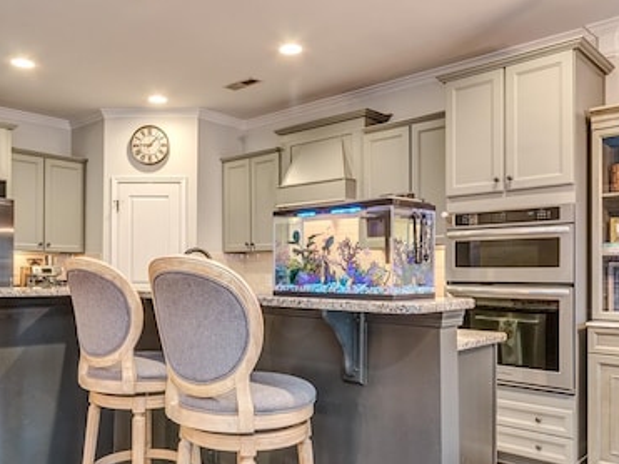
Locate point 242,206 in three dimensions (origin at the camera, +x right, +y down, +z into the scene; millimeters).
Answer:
(-632, -232, 5400)

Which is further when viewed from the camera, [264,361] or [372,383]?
[264,361]

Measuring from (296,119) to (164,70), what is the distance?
1.49 m

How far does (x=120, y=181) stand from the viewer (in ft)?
17.5

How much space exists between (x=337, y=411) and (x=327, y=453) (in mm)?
169

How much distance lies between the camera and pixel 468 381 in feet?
6.83

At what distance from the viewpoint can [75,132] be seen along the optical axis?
19.0ft

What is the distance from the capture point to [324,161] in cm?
476

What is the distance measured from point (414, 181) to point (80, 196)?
10.6 feet

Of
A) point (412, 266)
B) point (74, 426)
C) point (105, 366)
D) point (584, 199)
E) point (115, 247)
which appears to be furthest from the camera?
point (115, 247)

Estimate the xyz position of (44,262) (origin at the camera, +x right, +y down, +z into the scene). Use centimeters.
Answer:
(-257, 30, 541)

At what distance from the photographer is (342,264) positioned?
1.95 metres

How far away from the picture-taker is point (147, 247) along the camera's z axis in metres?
5.32

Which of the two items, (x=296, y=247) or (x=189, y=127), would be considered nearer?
(x=296, y=247)

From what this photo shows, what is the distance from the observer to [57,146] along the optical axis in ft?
18.7

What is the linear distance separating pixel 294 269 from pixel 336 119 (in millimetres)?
2872

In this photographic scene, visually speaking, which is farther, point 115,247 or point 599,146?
point 115,247

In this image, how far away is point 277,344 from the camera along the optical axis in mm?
2330

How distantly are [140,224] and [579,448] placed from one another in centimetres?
391

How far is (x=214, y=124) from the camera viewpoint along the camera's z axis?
5.65 m

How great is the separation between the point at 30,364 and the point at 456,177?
2736 mm

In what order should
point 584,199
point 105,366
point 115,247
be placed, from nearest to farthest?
point 105,366 → point 584,199 → point 115,247

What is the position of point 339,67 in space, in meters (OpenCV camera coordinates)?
(0.21, -1.20, 4.41)
